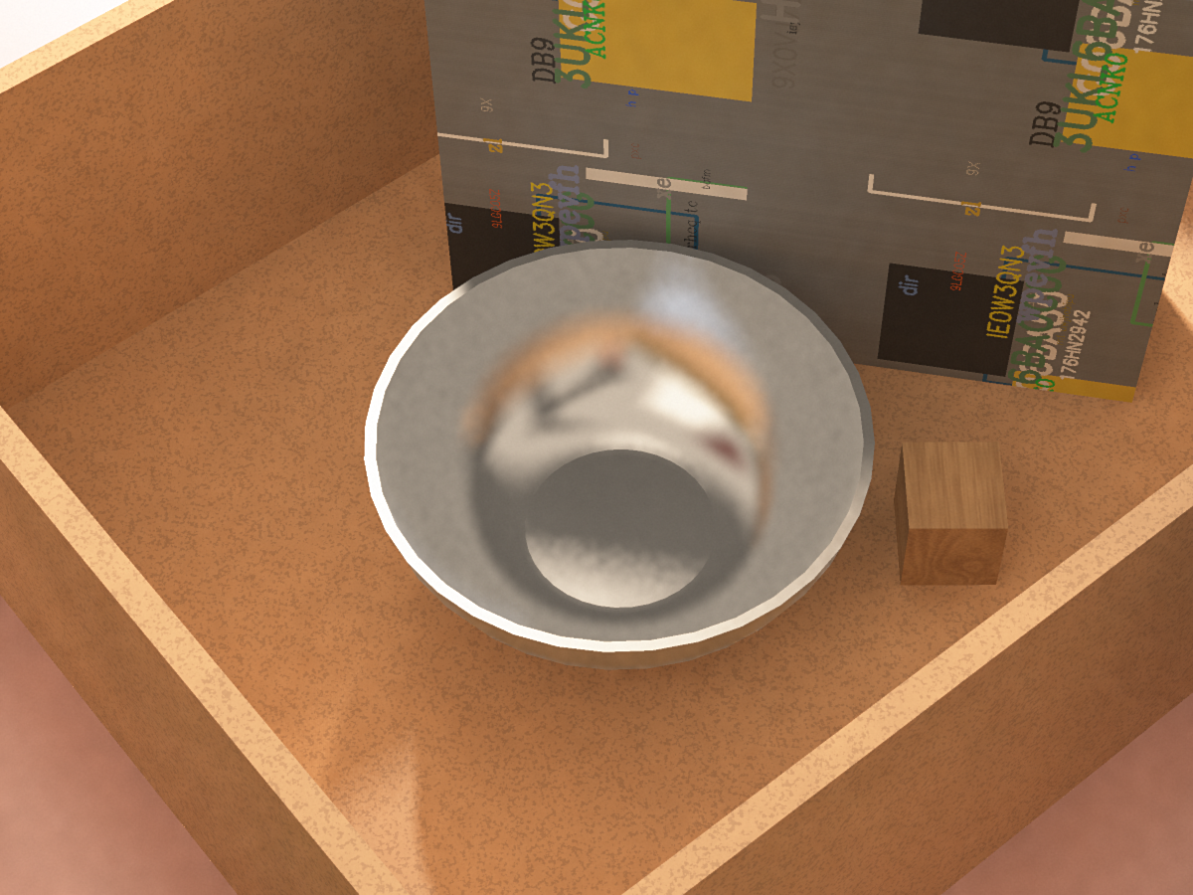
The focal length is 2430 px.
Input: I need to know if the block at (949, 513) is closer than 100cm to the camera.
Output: yes
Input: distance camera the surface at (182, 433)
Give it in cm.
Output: 72.4
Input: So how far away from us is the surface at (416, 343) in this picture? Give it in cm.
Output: 68.2
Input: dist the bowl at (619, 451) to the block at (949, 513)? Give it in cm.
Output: 10.2
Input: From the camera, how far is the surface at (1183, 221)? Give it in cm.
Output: 76.7
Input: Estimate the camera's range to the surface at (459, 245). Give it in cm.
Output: 72.5
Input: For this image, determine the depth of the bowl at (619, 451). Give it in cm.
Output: 71.3
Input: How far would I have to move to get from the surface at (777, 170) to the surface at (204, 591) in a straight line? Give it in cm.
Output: 20.1
